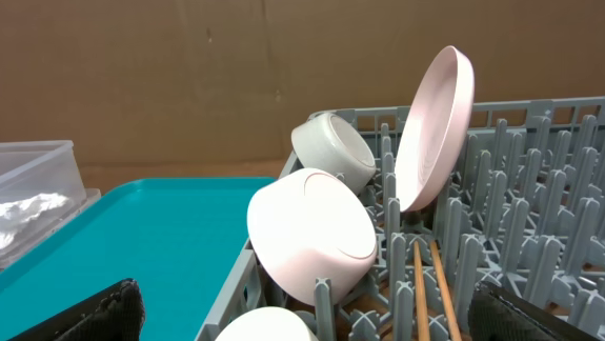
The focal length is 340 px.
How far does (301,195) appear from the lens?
0.260 m

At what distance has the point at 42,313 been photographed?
0.350 m

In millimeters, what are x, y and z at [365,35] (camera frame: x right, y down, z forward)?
(100, -213, 538)

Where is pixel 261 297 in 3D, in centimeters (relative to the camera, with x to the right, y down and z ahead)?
(-3.1, 9.8, 26.2)

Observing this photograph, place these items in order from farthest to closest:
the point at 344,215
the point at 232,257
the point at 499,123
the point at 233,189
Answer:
the point at 233,189
the point at 499,123
the point at 232,257
the point at 344,215

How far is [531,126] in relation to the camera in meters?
0.492

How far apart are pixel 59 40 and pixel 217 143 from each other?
34.1 centimetres

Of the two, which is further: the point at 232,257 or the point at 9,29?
the point at 9,29

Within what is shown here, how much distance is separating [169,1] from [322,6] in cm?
25.3

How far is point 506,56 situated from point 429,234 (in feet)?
1.091

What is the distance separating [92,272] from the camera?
40.3 centimetres

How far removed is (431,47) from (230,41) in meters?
0.326

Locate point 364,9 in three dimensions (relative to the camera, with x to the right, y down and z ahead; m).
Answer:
(0.095, -0.246, 0.523)

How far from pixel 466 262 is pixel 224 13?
510mm

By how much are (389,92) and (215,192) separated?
333mm

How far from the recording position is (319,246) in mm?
241

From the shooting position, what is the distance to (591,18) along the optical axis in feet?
1.575

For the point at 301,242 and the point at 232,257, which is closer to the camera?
the point at 301,242

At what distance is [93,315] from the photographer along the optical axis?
74 millimetres

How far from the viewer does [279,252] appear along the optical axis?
0.246 metres

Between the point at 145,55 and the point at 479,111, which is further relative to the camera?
the point at 145,55

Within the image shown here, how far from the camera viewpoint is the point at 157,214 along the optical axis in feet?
1.681

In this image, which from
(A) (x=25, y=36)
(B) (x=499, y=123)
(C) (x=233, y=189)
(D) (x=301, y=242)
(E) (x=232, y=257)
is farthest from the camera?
(A) (x=25, y=36)
